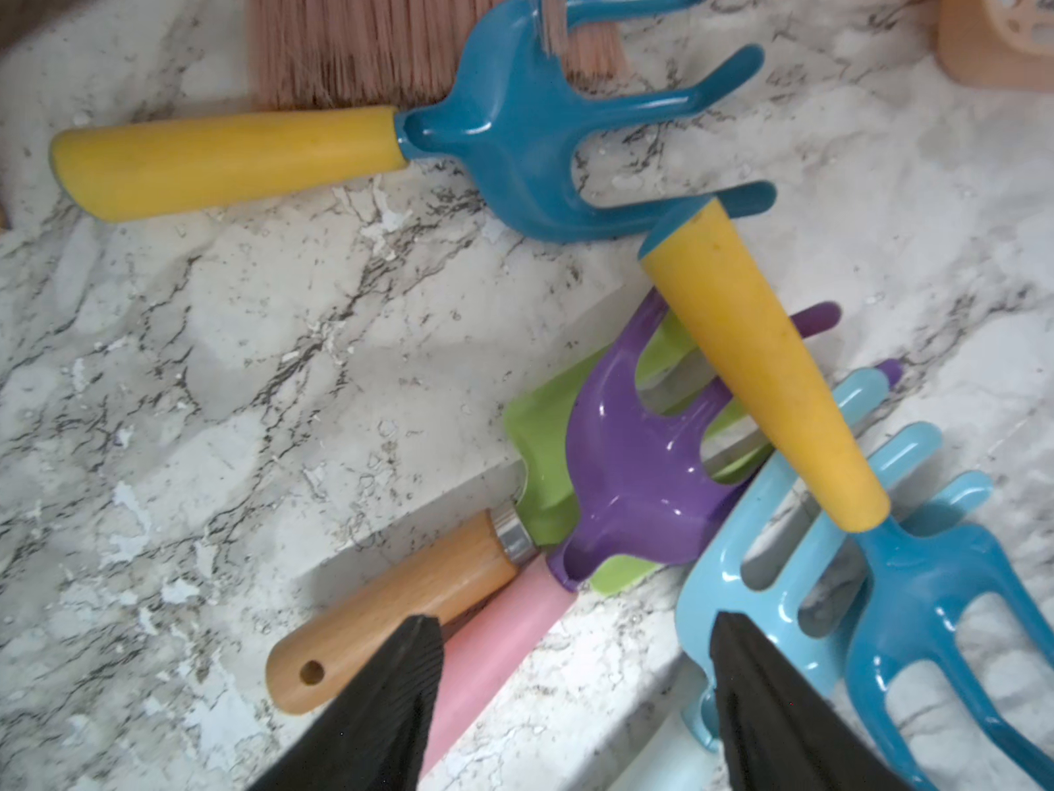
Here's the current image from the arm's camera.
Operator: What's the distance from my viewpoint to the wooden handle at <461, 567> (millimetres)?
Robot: About 134 mm
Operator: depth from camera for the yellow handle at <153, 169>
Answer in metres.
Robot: About 0.132 m
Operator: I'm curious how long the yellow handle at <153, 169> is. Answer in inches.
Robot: About 3.9 in
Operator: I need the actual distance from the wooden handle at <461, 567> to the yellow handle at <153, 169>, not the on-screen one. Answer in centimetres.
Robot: About 14.5 cm
